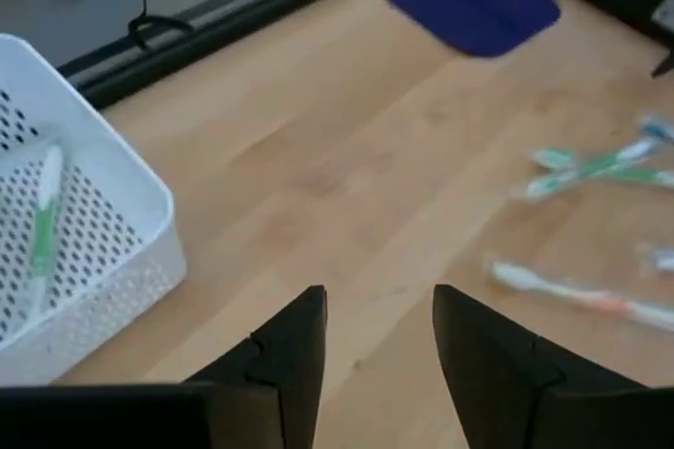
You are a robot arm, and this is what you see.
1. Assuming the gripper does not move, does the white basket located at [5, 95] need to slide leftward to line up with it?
No.
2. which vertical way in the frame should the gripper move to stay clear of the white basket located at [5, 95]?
Down.
